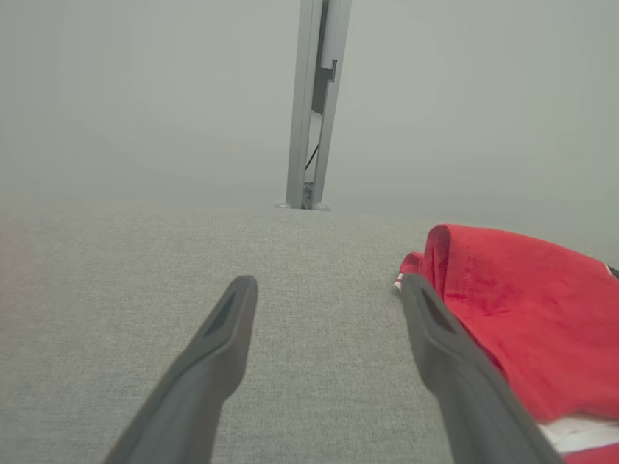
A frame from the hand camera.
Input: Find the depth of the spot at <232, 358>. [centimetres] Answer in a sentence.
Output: The distance from the camera to the spot at <232, 358> is 7.9 centimetres.
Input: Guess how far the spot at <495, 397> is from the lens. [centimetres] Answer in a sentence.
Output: From the viewpoint of this photo, the spot at <495, 397> is 6.1 centimetres away.
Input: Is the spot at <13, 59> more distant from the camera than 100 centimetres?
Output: no
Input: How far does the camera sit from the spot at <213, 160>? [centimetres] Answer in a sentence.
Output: From the lens, the spot at <213, 160> is about 66.3 centimetres away.
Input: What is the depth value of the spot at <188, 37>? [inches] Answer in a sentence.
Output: Looking through the camera, the spot at <188, 37> is about 22.6 inches away.
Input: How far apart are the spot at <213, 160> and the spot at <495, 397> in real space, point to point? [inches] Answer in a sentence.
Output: The spot at <213, 160> and the spot at <495, 397> sit about 25.7 inches from each other.
